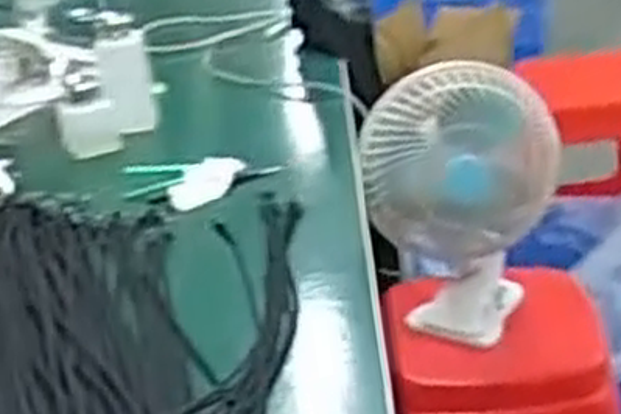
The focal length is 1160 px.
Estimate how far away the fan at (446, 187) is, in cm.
130.2
